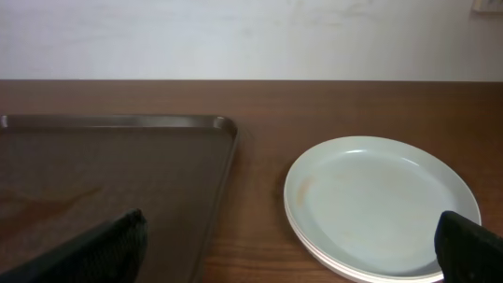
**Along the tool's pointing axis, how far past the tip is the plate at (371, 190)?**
20.2 centimetres from the fingertips.

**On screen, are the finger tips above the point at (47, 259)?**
Yes.

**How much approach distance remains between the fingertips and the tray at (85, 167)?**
Estimated 24.5 centimetres.

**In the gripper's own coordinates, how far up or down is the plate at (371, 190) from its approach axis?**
The gripper should go 14.8 centimetres down.

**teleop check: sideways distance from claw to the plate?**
Best guess: 9.1 centimetres to the right.

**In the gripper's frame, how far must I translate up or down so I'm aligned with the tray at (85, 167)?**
Move the gripper 15.0 centimetres down.

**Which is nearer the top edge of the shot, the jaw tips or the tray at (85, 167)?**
The tray at (85, 167) is closer to the top edge than the jaw tips.

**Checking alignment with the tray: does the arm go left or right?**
Left, judging by the image.

